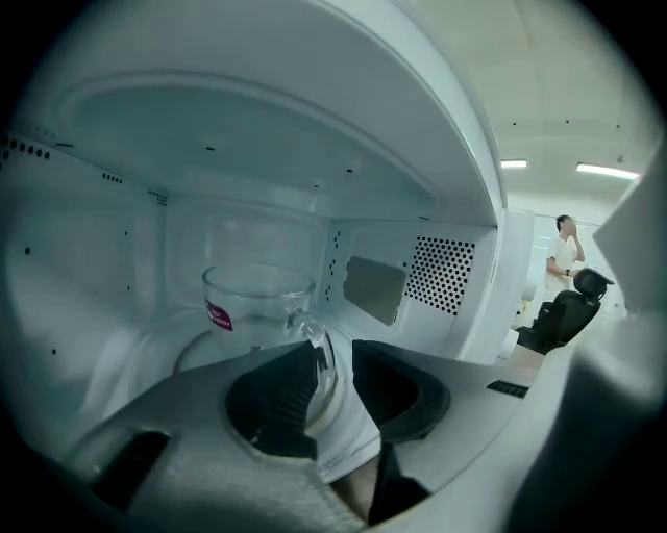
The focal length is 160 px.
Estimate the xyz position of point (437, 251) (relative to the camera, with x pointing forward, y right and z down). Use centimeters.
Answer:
(13.7, 10.1, -1.3)

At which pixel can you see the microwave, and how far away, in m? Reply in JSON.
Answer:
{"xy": [438, 273], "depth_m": 0.135}

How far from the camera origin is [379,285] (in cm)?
19.7

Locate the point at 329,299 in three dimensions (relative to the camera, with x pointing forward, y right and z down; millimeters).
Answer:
(295, -7, 66)

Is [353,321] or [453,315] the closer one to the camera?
[453,315]

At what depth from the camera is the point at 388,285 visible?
0.186 meters

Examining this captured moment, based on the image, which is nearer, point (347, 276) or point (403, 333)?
point (403, 333)

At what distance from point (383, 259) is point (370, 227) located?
2.12 inches

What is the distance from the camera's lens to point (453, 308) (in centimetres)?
12.0

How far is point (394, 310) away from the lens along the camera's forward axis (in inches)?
6.89

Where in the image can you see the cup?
(256, 302)

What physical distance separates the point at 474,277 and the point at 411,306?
0.071 meters

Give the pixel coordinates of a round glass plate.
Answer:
[142,359]

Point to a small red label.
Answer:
[219,313]

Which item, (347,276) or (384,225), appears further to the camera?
(347,276)

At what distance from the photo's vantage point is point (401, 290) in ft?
0.555

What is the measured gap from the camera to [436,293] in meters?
0.139

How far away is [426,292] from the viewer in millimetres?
144

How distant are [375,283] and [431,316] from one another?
0.273ft

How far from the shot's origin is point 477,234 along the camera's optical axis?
0.104 m

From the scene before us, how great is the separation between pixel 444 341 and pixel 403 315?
0.051m
